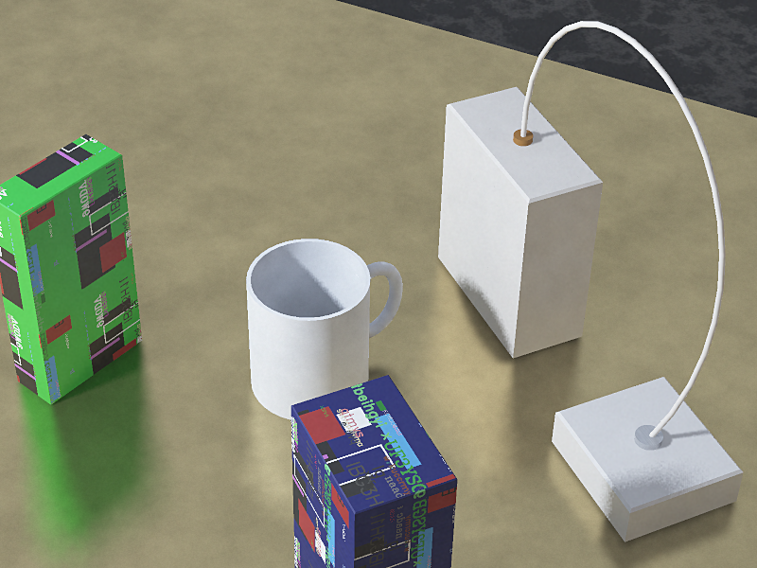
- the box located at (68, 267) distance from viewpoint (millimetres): 1145
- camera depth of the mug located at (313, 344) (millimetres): 1142
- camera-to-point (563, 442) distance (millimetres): 1161
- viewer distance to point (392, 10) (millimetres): 3137
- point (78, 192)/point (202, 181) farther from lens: point (202, 181)
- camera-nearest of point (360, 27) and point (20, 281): point (20, 281)
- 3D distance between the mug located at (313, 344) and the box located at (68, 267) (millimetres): 179
